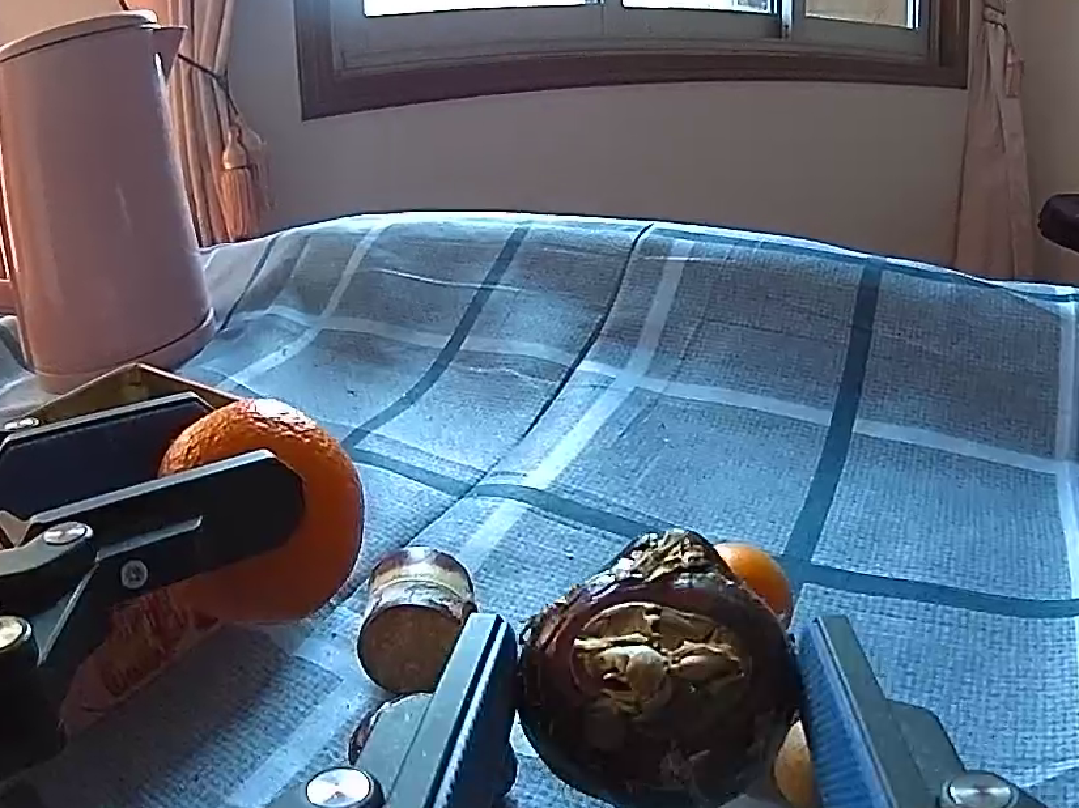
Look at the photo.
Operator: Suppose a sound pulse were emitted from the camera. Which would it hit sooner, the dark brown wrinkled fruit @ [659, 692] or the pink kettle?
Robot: The dark brown wrinkled fruit.
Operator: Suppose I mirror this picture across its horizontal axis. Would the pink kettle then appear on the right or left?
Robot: Left.
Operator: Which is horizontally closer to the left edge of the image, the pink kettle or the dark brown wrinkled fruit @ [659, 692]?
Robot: The pink kettle.
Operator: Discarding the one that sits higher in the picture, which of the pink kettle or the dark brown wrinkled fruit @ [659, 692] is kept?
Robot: The dark brown wrinkled fruit.
